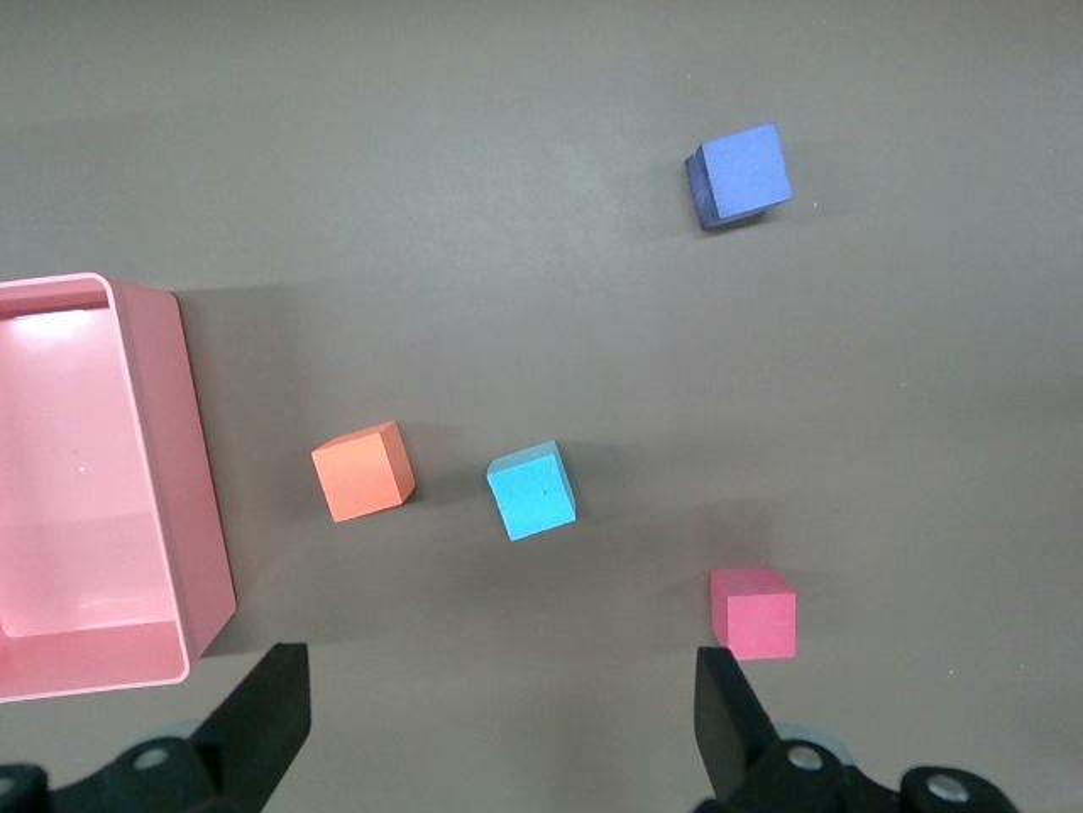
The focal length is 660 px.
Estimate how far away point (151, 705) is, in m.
0.63
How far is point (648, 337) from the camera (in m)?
0.57
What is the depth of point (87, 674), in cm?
53.4
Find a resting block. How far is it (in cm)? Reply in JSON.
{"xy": [528, 481], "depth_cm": 52.3}
